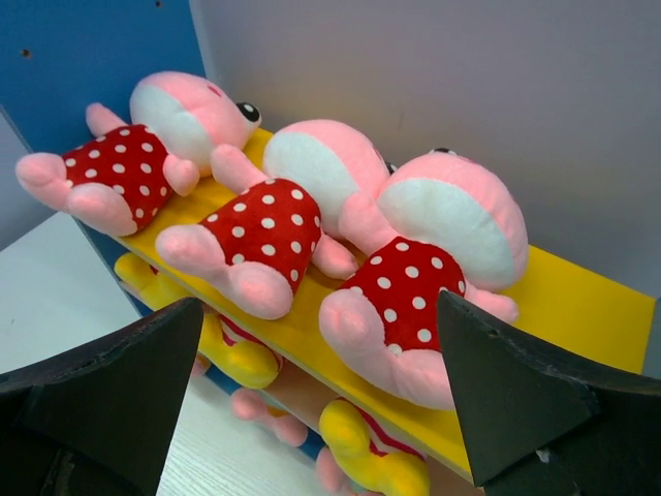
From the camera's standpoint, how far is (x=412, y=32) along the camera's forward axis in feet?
1.066

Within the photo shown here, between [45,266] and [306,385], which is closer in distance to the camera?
[306,385]

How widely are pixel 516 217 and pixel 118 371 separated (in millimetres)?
259

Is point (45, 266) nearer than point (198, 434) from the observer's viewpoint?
No

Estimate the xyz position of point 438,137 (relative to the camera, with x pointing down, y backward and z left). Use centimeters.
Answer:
(-10.4, -37.5, -9.7)

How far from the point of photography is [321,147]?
29.6 cm

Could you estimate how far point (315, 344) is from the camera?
29.1 centimetres

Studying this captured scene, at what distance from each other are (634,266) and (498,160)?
0.149m

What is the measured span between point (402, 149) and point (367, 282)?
0.206m

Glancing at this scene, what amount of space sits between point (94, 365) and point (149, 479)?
0.140 feet

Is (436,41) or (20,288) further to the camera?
(20,288)

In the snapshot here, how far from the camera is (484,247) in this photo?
0.861 ft

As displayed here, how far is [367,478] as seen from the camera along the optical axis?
1.039 ft

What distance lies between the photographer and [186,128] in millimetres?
348

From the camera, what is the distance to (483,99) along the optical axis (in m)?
0.329

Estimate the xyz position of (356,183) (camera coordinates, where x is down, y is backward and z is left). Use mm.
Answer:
(-49, -295, -17)

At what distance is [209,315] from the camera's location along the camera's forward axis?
1.244 feet

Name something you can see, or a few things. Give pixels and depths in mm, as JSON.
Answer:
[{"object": "yellow board", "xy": [558, 300], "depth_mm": 315}]
